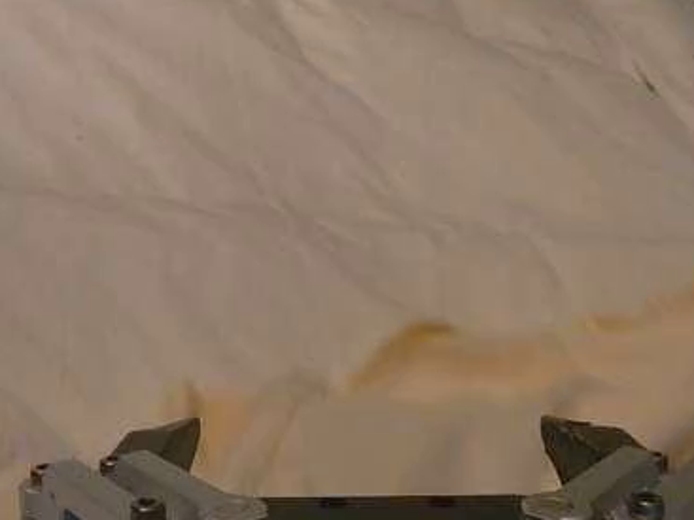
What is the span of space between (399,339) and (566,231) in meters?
0.25

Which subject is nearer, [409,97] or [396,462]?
[396,462]

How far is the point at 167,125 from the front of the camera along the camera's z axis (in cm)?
48.7

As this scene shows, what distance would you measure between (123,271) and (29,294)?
5.2 cm

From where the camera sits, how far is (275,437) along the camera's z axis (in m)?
0.31

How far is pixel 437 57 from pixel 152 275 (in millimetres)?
442

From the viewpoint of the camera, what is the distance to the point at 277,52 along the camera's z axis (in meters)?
0.60

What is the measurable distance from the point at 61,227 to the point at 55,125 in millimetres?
83

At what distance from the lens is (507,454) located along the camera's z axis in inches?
13.35

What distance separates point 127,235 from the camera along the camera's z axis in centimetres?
41.1

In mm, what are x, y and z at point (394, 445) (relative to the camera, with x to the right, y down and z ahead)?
(20, 80, 324)

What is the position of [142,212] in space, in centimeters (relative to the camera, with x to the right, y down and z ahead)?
(-11.8, -2.7, 42.7)

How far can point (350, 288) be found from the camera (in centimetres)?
46.5

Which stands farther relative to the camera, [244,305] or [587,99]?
[587,99]

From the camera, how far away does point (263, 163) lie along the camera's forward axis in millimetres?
510

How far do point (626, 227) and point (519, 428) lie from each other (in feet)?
1.23

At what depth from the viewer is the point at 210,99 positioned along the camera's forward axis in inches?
20.69

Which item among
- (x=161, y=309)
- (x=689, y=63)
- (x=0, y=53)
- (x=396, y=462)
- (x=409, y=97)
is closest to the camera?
(x=396, y=462)

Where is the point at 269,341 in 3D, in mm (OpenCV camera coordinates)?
(-42, 44, 404)

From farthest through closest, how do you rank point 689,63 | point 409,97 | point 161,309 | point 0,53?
point 689,63 → point 409,97 → point 0,53 → point 161,309

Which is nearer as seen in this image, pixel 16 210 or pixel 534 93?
pixel 16 210

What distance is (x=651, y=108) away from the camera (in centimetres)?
87.9

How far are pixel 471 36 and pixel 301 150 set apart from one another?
0.37m
